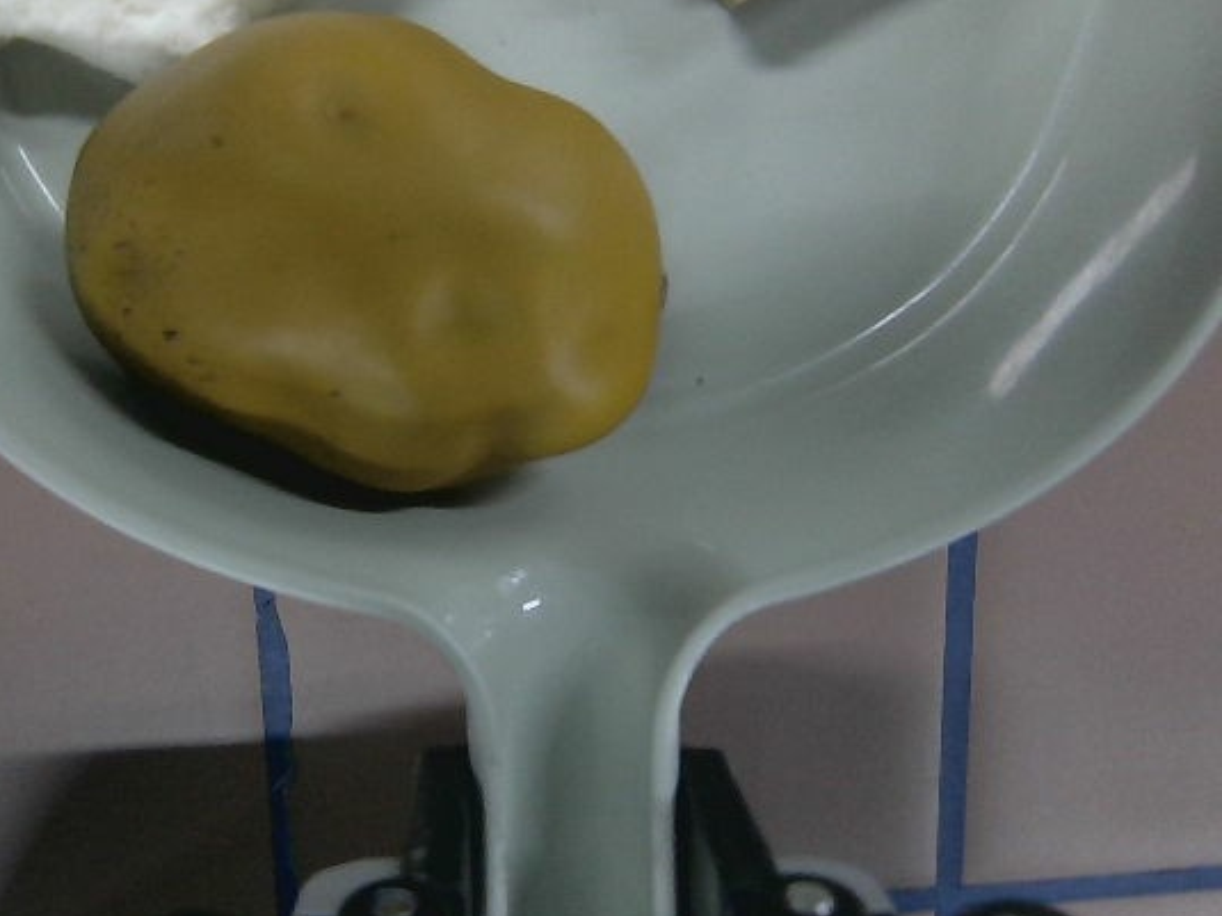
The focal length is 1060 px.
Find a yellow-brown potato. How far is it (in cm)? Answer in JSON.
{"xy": [371, 247], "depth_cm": 14.2}
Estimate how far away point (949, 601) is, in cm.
36.9
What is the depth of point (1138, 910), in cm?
38.8
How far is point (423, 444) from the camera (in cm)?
14.9
